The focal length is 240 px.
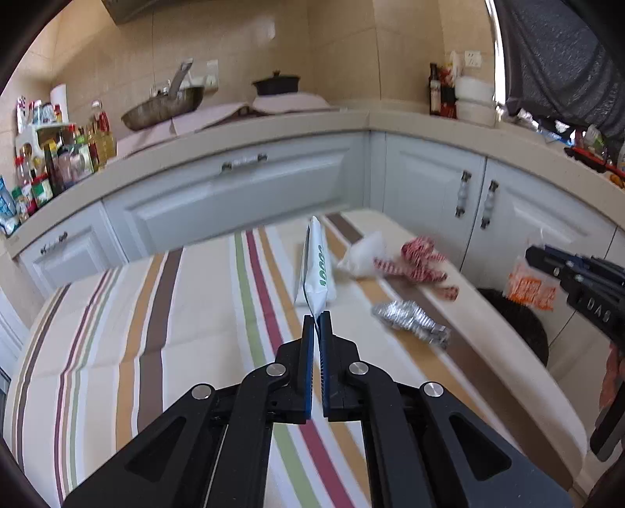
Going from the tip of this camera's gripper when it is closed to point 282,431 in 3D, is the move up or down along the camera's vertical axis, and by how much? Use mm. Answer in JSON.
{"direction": "down", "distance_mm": 91}

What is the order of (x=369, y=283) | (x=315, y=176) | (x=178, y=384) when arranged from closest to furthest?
(x=178, y=384) < (x=369, y=283) < (x=315, y=176)

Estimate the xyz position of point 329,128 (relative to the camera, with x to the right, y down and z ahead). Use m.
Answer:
(0.040, -0.382, 0.607)

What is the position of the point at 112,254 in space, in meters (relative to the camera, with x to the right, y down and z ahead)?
(-0.547, -0.022, 0.471)

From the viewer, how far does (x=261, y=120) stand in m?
0.51

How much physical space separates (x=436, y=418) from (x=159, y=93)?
3.062ft

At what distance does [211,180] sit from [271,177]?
16.4 centimetres

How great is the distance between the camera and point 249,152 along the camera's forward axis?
551mm

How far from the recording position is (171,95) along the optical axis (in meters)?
0.47

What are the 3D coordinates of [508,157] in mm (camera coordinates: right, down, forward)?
(385, -211, 327)

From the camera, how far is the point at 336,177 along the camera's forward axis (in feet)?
2.38

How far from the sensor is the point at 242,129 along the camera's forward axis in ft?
1.64

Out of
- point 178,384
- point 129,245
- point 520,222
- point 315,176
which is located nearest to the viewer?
point 178,384

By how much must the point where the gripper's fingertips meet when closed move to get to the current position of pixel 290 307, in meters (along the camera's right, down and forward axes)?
(-0.027, 0.013, 0.121)

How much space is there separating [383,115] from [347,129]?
0.388ft

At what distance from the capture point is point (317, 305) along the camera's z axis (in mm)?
124

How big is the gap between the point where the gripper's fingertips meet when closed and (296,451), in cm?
10.2

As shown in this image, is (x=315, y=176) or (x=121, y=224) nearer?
(x=121, y=224)

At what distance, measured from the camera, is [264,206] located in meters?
0.66

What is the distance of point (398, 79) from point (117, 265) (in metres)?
1.13

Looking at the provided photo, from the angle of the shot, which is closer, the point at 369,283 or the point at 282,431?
the point at 282,431

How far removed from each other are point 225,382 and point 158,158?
0.52 meters

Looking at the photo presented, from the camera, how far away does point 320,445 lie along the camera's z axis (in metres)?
0.14

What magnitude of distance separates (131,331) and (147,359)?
63 millimetres

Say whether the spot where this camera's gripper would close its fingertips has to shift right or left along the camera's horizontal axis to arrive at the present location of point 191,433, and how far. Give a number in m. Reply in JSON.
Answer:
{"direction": "left", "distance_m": 0.034}

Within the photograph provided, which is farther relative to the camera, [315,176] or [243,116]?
[315,176]

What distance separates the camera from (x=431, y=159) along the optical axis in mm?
538
